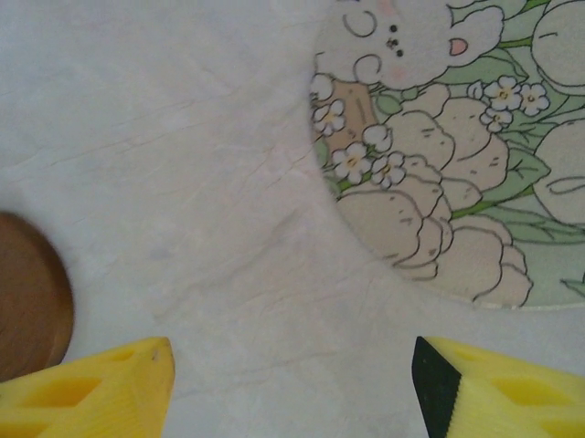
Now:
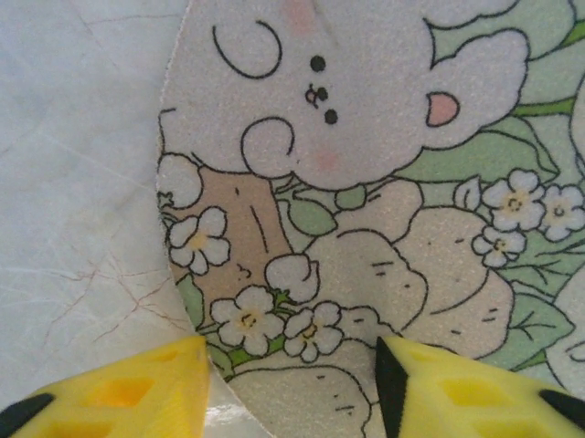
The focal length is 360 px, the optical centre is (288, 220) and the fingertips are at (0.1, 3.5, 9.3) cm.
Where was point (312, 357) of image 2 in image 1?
[387, 185]
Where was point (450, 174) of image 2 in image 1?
[464, 80]
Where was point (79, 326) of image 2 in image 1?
[261, 178]
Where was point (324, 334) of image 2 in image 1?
[394, 171]
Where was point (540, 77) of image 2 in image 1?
[511, 27]
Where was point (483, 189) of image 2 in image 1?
[484, 87]
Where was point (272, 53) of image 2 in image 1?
[371, 25]
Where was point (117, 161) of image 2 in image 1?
[290, 88]
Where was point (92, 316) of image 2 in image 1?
[268, 172]
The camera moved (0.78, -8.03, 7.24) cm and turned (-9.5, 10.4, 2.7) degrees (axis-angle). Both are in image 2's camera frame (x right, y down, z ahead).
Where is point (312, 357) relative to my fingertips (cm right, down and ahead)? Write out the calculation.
Match in image 1: (387, 185)
Lens distortion: small
Corrected for the turn = (387, 185) rotated by (9.5, -10.4, -2.7) degrees = (318, 122)
Disparity in y = 122 − 357 = -235 px
Pixels from centre = 122 − 220 = -98 px
Depth = (focal length × move down − pixels from centre × move ahead) ÷ disparity = (360 × (-8.03) − (-98) × 7.24) ÷ (-235) = (-2890.8 − (-709.52)) ÷ (-235) = -2181.28 ÷ (-235) = 9.3 cm
Right of the camera = (x − centre x) × depth ÷ focal length = (312 − 288) × 9.3 ÷ 360 = 0.6 cm
Down from the camera = (y − centre y) × depth ÷ focal length = (357 − 220) × 9.3 ÷ 360 = 3.5 cm
From the fingertips = (right, down, depth) − fingertips = (0.6, 3.5, 9.3) − (0.1, 3.5, 9.3) = (0.5, 0.0, 0.0) cm
If I closed now, would that point be between the fingertips? yes
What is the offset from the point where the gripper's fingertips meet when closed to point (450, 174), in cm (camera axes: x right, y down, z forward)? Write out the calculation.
Match in image 1: (464, 80)
Lens distortion: small
Corrected for the turn = (464, 80) rotated by (9.5, -10.4, -2.7) degrees = (391, 12)
Disparity in y = 12 − 174 = -162 px
Pixels from centre = 12 − 220 = -208 px
Depth = (focal length × move down − pixels from centre × move ahead) ÷ disparity = (360 × (-8.03) − (-208) × 7.24) ÷ (-162) = (-2890.8 − (-1505.92)) ÷ (-162) = -1384.88 ÷ (-162) = 8.5 cm
Right of the camera = (x − centre x) × depth ÷ focal length = (450 − 288) × 8.5 ÷ 360 = 3.8 cm
Down from the camera = (y − centre y) × depth ÷ focal length = (174 − 220) × 8.5 ÷ 360 = -1.1 cm
From the fingertips = (right, down, depth) − fingertips = (3.8, -1.1, 8.5) − (0.1, 3.5, 9.3) = (3.7, -4.6, -0.8) cm
If I closed now, would that point be between the fingertips? no
